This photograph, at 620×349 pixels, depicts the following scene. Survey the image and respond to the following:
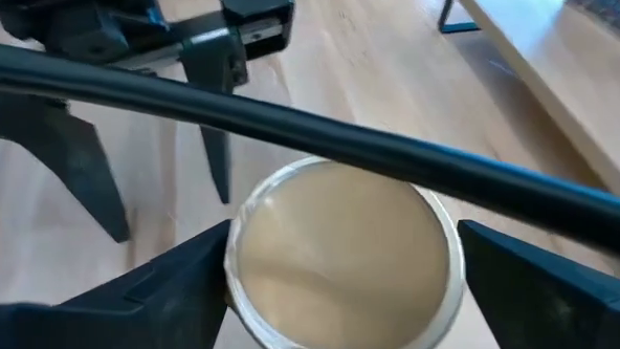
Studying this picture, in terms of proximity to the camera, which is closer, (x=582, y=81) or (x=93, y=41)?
(x=93, y=41)

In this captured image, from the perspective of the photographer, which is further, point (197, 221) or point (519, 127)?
point (519, 127)

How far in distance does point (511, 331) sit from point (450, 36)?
11.73 inches

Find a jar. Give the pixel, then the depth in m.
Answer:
(342, 260), 0.092 m

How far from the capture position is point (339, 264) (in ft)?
0.302

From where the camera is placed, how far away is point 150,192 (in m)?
0.219

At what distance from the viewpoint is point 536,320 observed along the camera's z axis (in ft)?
0.233

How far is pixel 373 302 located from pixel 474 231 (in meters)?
0.035

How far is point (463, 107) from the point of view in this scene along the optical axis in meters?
0.260

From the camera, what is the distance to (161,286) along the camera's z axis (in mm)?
64

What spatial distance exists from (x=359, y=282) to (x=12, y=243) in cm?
21.6

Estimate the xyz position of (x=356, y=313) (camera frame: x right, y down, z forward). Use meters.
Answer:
(0.012, 0.036, 0.087)

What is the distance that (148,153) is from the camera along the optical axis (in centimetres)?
23.7

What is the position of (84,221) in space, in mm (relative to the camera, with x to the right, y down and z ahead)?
(-137, 29, 208)

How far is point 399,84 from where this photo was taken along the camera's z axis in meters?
0.276

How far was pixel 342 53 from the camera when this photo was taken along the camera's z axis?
11.73 inches

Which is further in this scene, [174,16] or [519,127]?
[174,16]

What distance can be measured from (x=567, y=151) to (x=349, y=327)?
236mm
